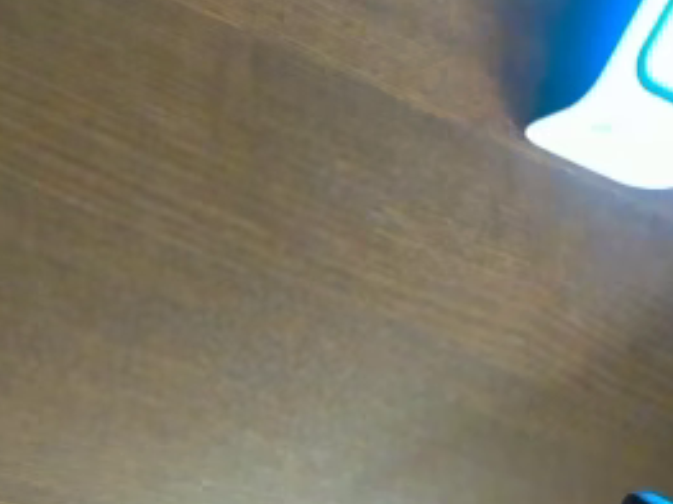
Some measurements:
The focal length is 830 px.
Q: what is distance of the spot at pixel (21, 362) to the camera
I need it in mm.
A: 357
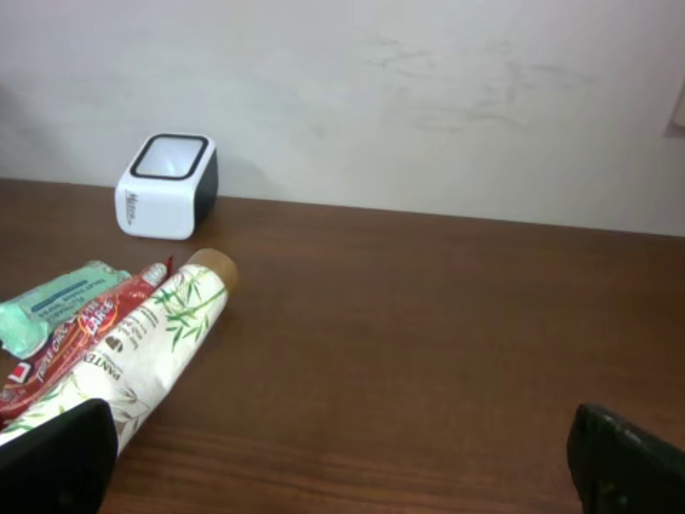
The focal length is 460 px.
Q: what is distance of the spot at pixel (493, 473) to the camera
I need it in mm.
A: 283
